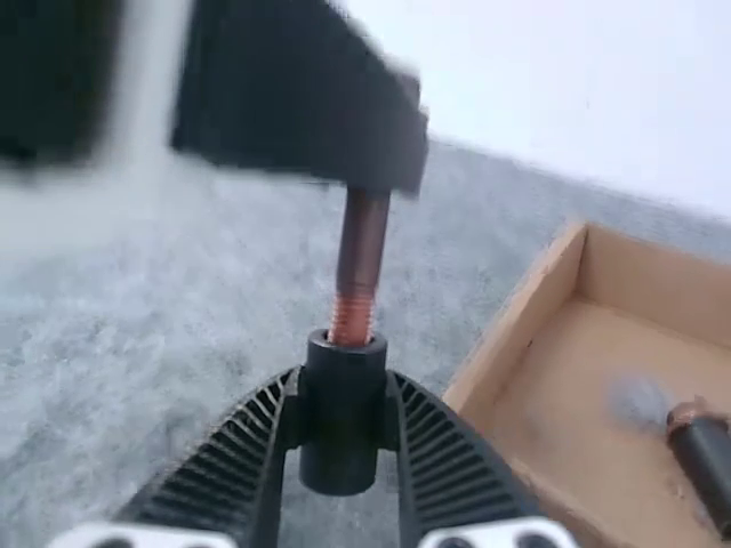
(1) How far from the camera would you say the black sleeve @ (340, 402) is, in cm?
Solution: 11cm.
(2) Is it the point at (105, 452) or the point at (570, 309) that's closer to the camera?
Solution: The point at (105, 452).
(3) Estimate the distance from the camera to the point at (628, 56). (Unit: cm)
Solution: 34cm.
